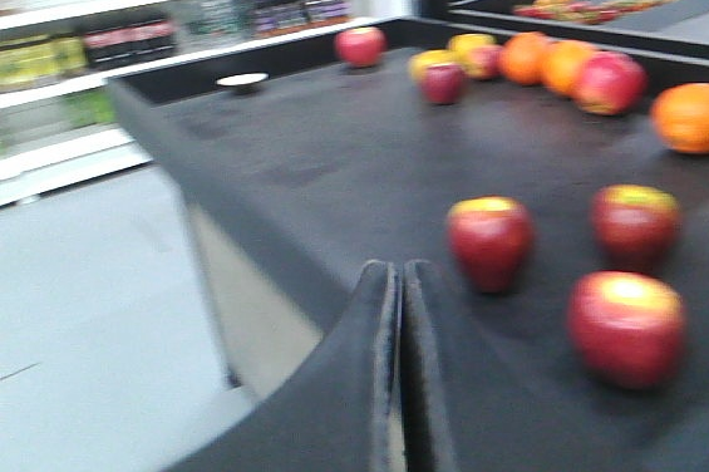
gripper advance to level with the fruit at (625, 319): 0.25 m
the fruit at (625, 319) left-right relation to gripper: Right
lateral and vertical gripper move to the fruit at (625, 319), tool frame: Right: 0.16 m, then down: 0.18 m
